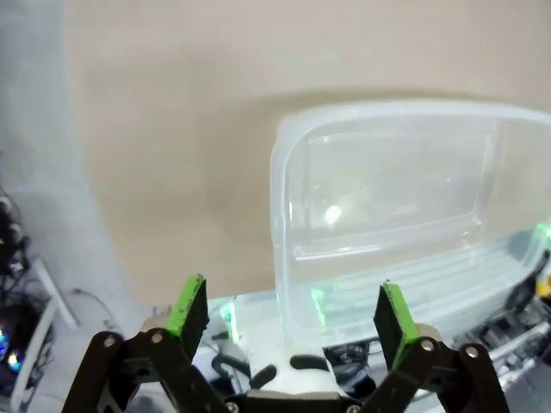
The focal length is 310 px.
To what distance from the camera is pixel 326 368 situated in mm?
374

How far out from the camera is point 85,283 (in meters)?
1.360

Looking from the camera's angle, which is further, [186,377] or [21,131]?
[21,131]

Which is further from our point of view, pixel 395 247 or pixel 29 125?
pixel 29 125

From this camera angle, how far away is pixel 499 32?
0.250 meters

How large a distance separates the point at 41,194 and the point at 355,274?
1.372m

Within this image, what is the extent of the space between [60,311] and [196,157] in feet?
5.609

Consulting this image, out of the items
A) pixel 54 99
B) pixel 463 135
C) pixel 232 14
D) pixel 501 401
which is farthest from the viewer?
pixel 54 99

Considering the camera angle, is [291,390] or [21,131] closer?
[291,390]

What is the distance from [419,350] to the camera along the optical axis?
93 millimetres

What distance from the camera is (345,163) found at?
0.980 feet

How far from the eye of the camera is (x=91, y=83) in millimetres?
224

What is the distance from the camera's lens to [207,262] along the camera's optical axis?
326 mm

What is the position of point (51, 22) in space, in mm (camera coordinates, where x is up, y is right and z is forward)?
(714, -850, 799)

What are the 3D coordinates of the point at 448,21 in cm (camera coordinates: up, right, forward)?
(19.5, 17.7, 24.2)

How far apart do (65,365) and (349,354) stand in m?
2.033

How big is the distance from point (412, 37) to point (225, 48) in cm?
17.7

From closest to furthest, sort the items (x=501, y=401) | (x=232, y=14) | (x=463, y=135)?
(x=501, y=401) → (x=232, y=14) → (x=463, y=135)

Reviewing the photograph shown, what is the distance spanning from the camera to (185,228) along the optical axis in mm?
303

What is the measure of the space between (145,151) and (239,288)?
0.603ft

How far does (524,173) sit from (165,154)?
18.50 inches

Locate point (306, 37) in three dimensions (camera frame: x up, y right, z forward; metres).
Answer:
(0.149, 0.027, 0.239)

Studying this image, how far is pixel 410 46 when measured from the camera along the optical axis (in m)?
0.252
